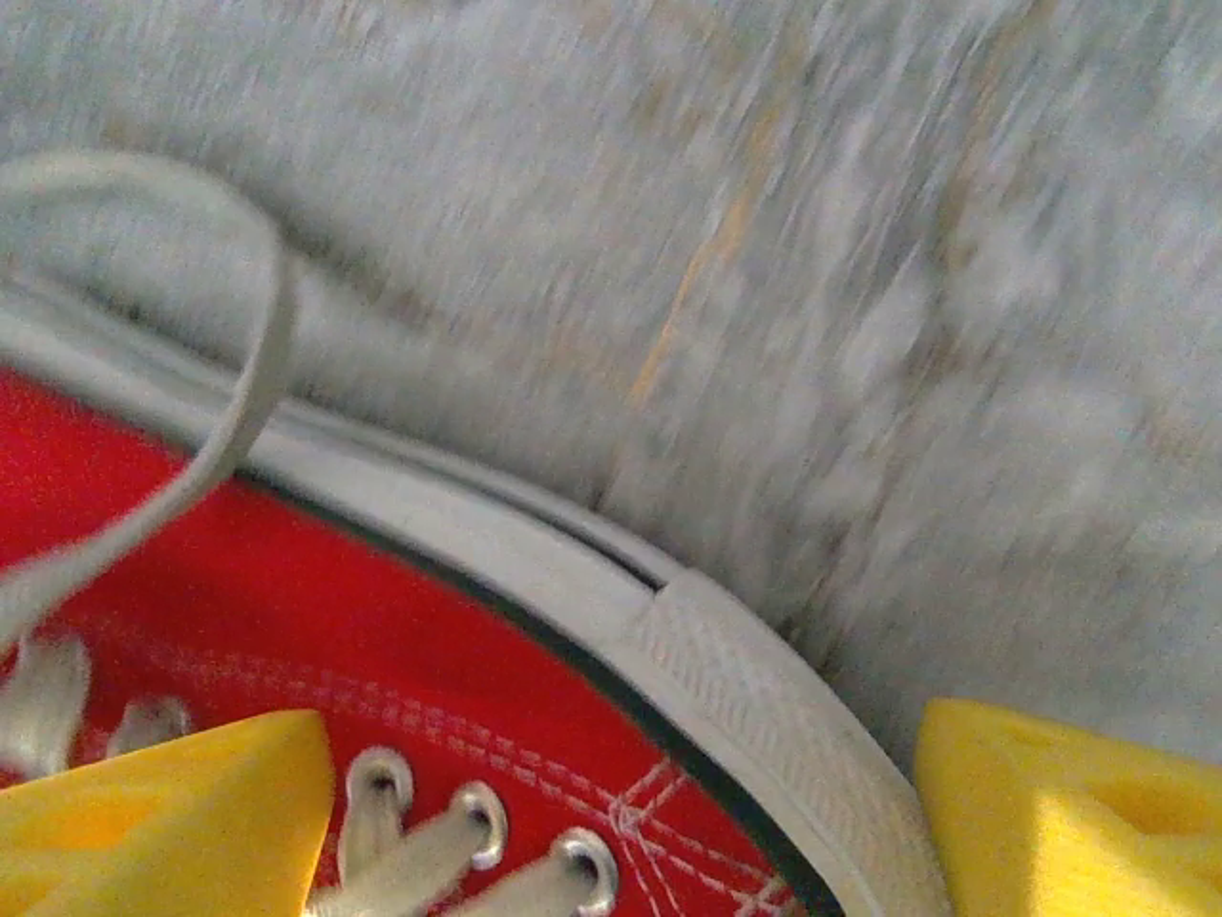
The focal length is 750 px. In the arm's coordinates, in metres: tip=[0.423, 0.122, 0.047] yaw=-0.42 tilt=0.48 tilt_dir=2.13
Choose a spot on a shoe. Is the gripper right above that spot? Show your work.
Shoe: pixel (516, 669)
Where the gripper would land: (624, 738)
Offset right in the picture ≈ -0.021 m
Offset up in the picture ≈ 0.002 m
Picture right, in the arm's axes = (cos(yaw), sin(yaw)) = (cos(-0.42), sin(-0.42)) = (0.913, -0.408)
Picture up, in the arm's axes = (-sin(yaw), cos(yaw)) = (0.408, 0.913)
Move = offset right · picture right + offset up · picture up = -0.021 · (0.913, -0.408) + 0.002 · (0.408, 0.913) = (-0.018, 0.010) m
Goal = tip + move = (0.423, 0.122) + (-0.018, 0.010) = (0.405, 0.132) m
Distance to move = √((-0.018)² + 0.010²) = 0.021 m
Lined up (within 0.02 m)? 0.021 ≥ 0.02, so no
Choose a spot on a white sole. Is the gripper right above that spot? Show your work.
White sole: pixel (728, 682)
Where the gripper would land: (624, 738)
Offset right in the picture ≈ 0.012 m
Offset up in the picture ≈ 0.008 m
Picture right, in the arm's axes = (cos(yaw), sin(yaw)) = (cos(-0.42), sin(-0.42)) = (0.913, -0.408)
Picture up, in the arm's axes = (-sin(yaw), cos(yaw)) = (0.408, 0.913)
Move = offset right · picture right + offset up · picture up = 0.012 · (0.913, -0.408) + 0.008 · (0.408, 0.913) = (0.014, 0.002) m
Goal = tip + move = (0.423, 0.122) + (0.014, 0.002) = (0.437, 0.124) m
Distance to move = √(0.014² + 0.002²) = 0.014 m
Lined up (within 0.02 m)? 0.014 < 0.02, so yes
